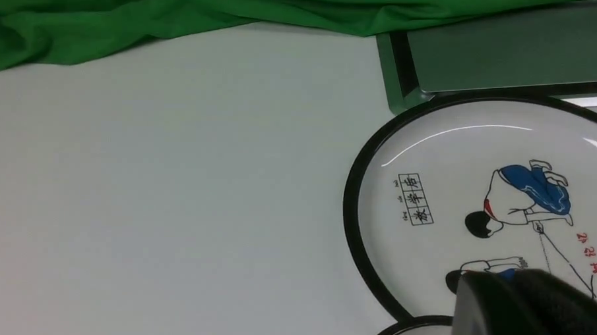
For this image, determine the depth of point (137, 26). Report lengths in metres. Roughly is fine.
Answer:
About 0.46 metres
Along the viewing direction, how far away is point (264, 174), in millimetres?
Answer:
About 385 millimetres
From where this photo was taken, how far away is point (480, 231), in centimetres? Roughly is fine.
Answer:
About 34 centimetres
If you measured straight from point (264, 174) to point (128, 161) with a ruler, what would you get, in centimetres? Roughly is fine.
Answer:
About 9 centimetres
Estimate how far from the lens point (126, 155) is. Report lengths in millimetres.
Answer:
About 402 millimetres
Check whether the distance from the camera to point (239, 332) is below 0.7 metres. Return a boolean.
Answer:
True
